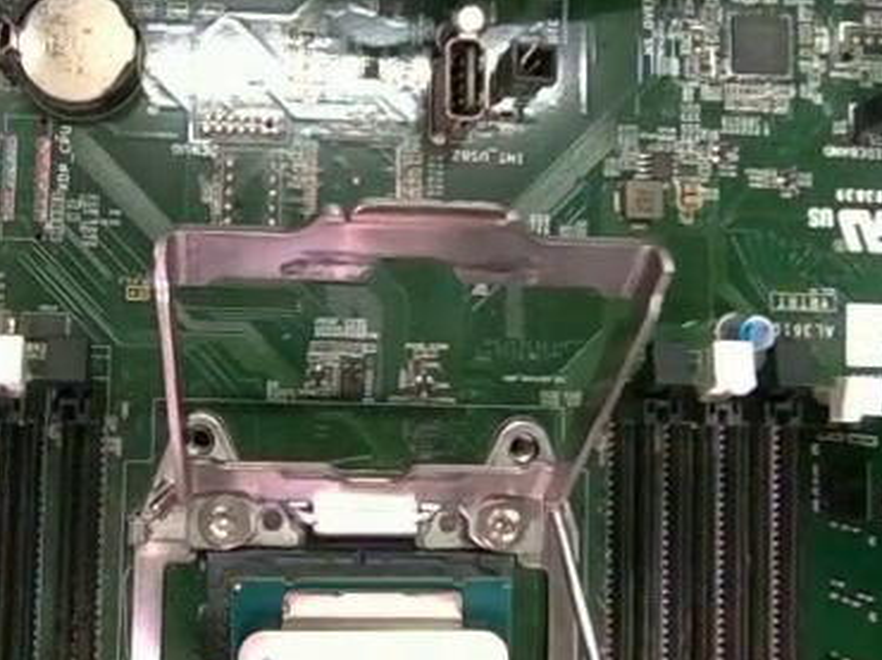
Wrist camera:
Suppose the image is cut in two down the middle and only the right piece is saved. Is the chip seen at (x=756, y=34) in the saved piece?
yes
After the wrist spins the camera 360 degrees about its viewing axis, where does the chip seen at (x=756, y=34) appear, right or left?
right
